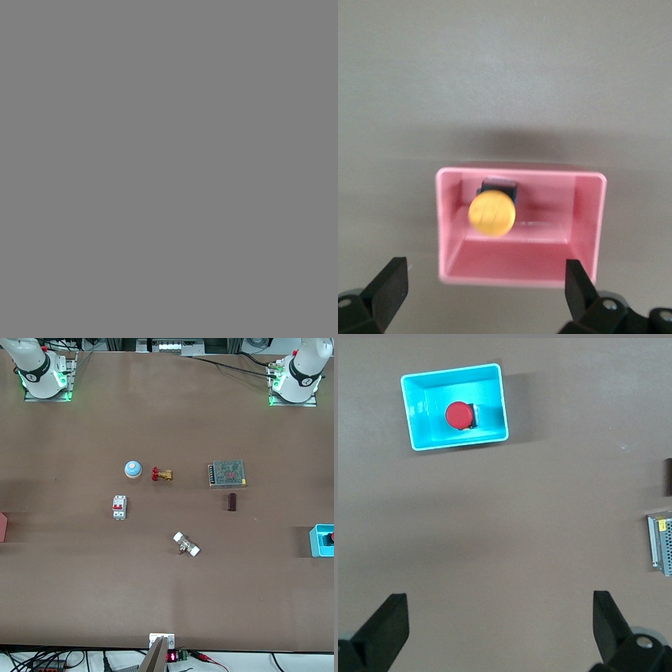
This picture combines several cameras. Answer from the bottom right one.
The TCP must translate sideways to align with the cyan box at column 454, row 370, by 84 mm to the left.
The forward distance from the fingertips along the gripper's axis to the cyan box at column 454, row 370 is 292 mm.
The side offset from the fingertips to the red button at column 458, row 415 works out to 80 mm to the left.
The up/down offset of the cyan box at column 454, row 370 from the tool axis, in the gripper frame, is 191 mm up.
